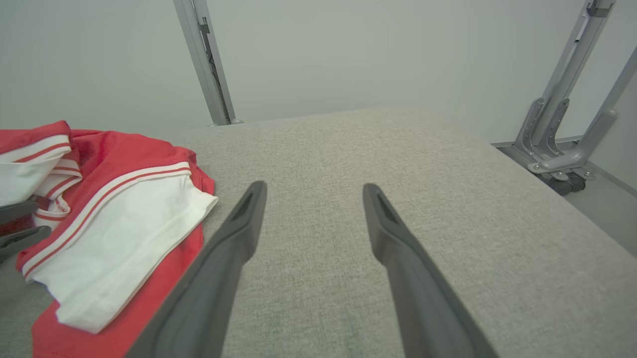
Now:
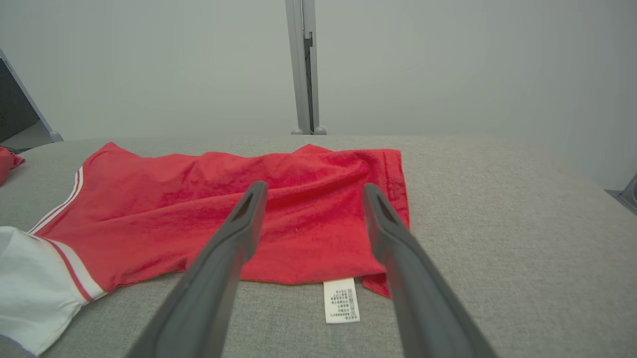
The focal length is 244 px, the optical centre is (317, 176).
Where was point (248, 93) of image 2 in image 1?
[146, 89]
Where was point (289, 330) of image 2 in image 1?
hidden
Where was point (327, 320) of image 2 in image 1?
hidden
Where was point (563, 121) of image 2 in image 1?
[458, 86]
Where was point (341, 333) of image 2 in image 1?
hidden
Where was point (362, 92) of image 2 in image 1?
[272, 77]
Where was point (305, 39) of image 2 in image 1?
[200, 25]
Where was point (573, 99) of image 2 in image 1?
[463, 65]
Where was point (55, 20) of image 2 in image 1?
out of view
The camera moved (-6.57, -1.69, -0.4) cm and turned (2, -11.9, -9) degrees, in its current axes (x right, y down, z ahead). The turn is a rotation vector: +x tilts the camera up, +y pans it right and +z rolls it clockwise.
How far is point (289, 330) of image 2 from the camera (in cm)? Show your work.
In image 1: hidden, so can't triangulate
Depth by eye ~ 17.2 cm
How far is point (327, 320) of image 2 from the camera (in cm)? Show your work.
In image 1: hidden, so can't triangulate
Depth by eye ~ 17.6 cm
